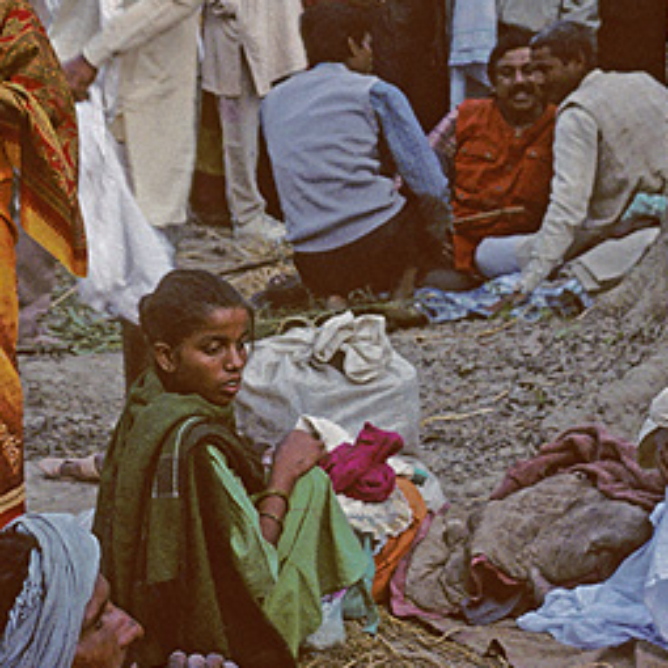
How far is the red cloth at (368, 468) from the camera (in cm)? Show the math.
Endpoints: (323, 468), (393, 468)
Actual size ≈ 17.1 cm
Size in pixels = 393 - 323 = 70 px
Focal length ≈ 2120 px
Depth = focal length · actual size / size in pixels = 2120 · 17.1 / 70 = 517.9 cm
